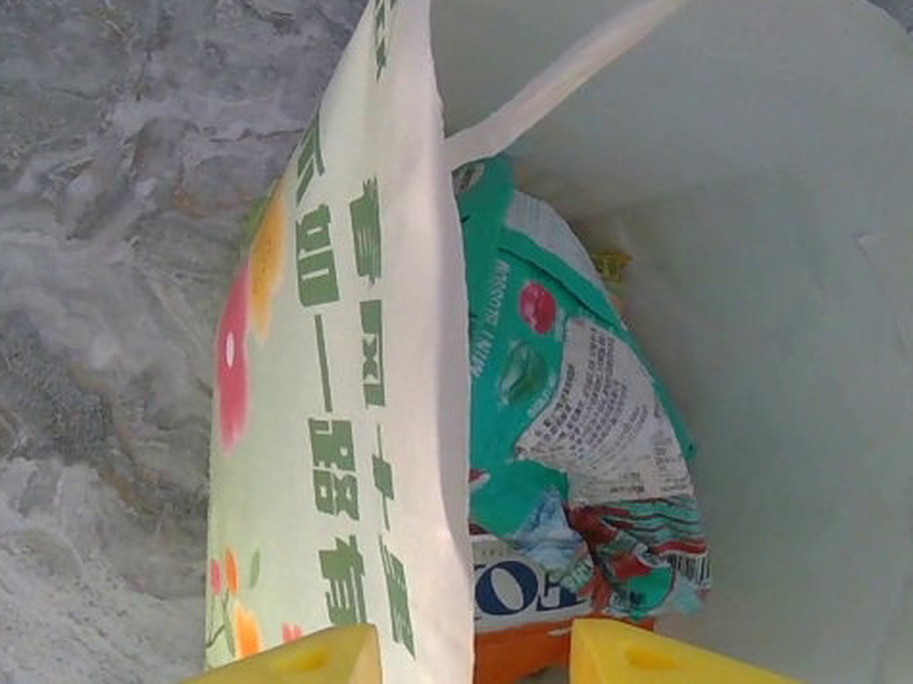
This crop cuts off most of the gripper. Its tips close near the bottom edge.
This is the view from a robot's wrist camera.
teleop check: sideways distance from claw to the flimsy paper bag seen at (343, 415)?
Left 0.024 m.
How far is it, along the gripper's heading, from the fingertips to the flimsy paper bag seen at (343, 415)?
Approx. 0.053 m.
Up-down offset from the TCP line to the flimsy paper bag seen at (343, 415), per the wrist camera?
Up 0.005 m.
